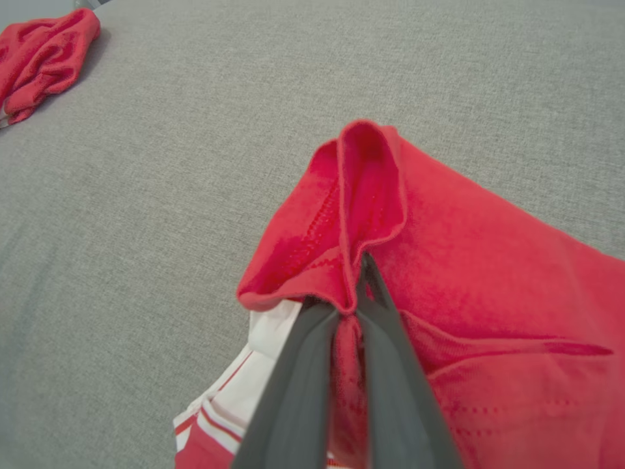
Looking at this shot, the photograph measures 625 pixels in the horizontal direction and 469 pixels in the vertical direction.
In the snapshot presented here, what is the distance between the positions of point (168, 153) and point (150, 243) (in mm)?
74

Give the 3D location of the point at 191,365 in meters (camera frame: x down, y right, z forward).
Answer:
(0.073, -0.067, 0.183)

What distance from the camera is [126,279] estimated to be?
21.7cm

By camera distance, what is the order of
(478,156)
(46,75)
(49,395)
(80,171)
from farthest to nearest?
(46,75) > (80,171) > (49,395) > (478,156)

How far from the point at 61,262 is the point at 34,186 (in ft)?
0.313

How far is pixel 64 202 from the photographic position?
266 millimetres

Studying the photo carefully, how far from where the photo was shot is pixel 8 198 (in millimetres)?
293

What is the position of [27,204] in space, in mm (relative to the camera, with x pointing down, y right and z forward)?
(-25, -239, 280)

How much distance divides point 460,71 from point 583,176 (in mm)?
108

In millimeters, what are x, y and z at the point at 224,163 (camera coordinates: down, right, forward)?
(-50, -61, 232)

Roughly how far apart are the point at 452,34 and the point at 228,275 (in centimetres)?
24.3

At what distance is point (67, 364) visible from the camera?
0.212 meters

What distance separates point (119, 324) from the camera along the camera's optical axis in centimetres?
20.7

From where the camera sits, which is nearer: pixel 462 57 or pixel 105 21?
pixel 462 57

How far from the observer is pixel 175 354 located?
7.40 inches

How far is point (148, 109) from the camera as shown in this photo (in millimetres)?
284

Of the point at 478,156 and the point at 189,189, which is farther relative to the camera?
the point at 189,189

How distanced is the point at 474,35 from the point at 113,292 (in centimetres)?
31.6

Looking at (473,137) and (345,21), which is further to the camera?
(345,21)

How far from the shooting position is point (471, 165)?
0.182m

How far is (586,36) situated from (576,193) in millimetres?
142

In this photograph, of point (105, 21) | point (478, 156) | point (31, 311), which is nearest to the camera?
point (478, 156)

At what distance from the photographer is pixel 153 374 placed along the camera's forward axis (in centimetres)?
18.8
